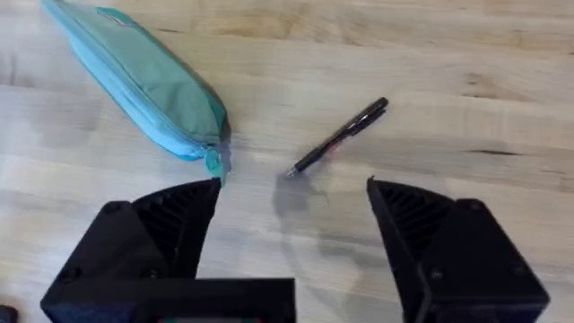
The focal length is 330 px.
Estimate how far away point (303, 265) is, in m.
0.382
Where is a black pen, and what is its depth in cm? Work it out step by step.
Position in the image: (375, 110)
Opposite edges: (289, 176), (387, 100)
Apparent size = √((387 − 289)² + (176 − 100)²) = 124 px
Actual size ≈ 14.0 cm
Depth = focal length × actual size ÷ apparent size = 330 × 14.0 ÷ 124 = 37.3 cm
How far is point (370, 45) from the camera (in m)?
0.377
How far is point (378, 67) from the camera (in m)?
0.376
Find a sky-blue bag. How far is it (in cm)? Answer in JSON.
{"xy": [170, 106], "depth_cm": 32.3}
